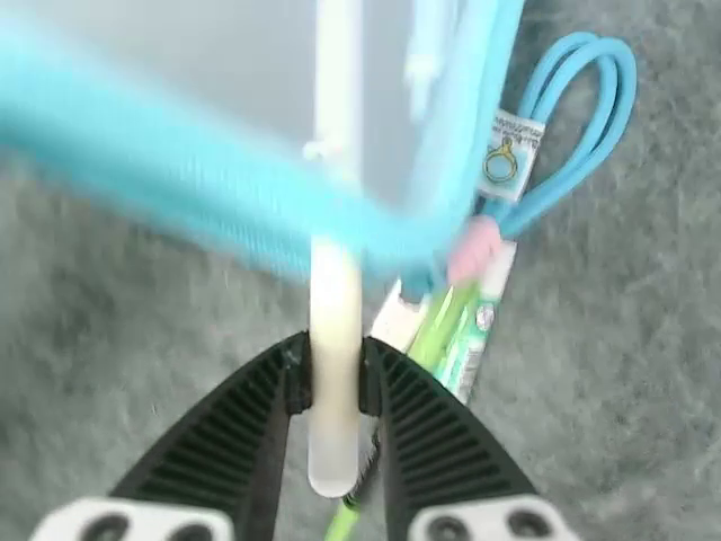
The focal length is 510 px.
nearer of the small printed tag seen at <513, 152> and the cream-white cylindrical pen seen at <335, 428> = cream-white cylindrical pen
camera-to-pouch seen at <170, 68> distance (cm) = 18.1
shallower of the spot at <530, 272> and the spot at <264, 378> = spot at <264, 378>
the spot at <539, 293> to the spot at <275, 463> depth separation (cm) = 11.2
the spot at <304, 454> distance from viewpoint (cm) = 22.2
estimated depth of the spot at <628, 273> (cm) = 21.2
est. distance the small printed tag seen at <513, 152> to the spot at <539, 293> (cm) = 5.9
